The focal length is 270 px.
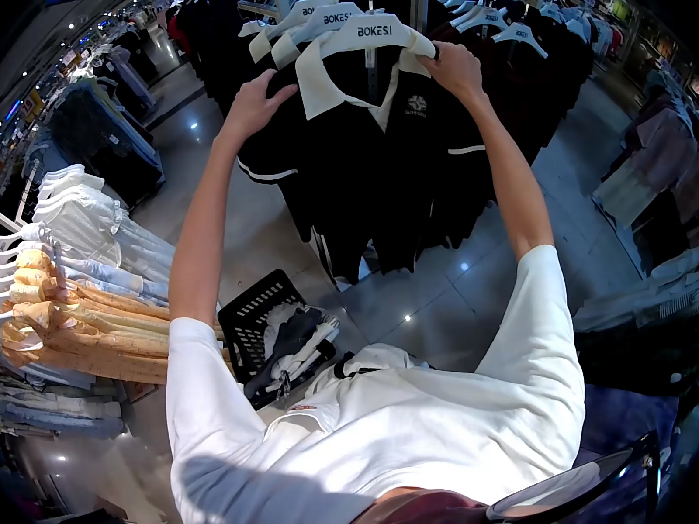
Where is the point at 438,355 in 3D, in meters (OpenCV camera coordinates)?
(0.481, 0.506, 1.334)

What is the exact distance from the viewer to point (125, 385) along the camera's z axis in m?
1.268

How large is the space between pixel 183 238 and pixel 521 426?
400 mm

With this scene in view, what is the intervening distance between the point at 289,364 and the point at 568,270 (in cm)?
198.7

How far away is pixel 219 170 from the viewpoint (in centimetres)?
27.9

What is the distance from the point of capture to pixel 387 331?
148.2cm

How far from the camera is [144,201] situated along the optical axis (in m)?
1.953

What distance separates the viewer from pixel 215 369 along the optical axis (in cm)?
23.3

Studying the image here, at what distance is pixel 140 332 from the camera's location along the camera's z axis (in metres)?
0.749

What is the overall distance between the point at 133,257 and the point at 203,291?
3.706ft

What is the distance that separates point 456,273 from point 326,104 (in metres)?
1.375

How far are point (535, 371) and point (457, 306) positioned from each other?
1.347 m

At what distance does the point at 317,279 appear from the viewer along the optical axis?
1613 millimetres

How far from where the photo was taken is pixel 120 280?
747mm

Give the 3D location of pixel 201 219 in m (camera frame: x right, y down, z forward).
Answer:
(-0.168, -0.047, 0.269)

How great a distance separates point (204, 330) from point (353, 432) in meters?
0.193

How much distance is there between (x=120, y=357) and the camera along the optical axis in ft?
2.096

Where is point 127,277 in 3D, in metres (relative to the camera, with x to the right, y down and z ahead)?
(-0.870, 0.075, 0.791)
